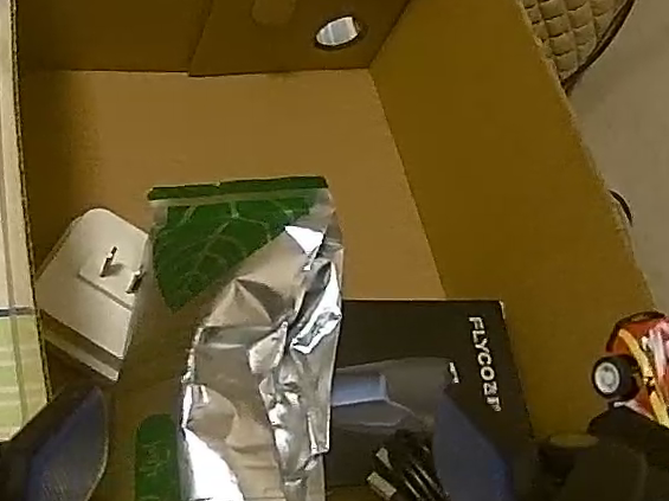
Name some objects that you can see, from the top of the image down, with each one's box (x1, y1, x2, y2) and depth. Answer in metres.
1. white power adapter: [34, 207, 147, 381], 0.349 m
2. black Flyco box: [326, 300, 535, 501], 0.355 m

